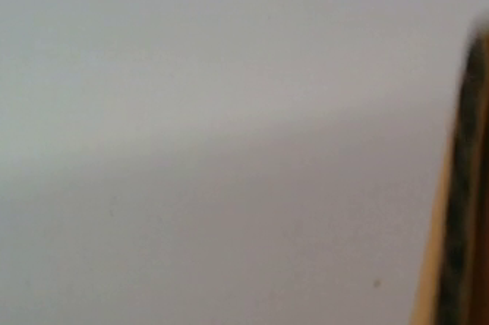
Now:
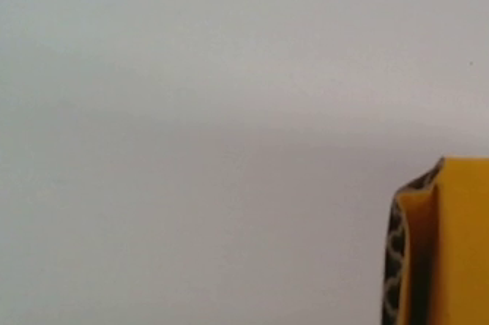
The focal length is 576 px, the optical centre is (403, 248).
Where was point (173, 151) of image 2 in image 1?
[19, 24]
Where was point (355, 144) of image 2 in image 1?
out of view
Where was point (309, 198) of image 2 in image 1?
[221, 29]
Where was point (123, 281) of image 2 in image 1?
out of view
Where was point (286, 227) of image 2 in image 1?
[201, 66]
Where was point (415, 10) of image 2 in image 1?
out of view
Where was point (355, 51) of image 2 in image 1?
out of view
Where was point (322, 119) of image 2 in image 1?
out of view
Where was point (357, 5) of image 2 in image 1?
out of view
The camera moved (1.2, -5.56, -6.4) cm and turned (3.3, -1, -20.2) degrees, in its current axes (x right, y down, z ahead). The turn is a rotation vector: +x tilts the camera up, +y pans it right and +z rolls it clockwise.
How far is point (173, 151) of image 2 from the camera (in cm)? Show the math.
Same point in image 1: (19, 24)
Lens distortion: too large to triangulate
Depth by eye ≈ 25.2 cm
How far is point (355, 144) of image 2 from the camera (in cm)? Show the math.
Same point in image 1: out of view, so can't triangulate
Depth by eye ≈ 28.7 cm
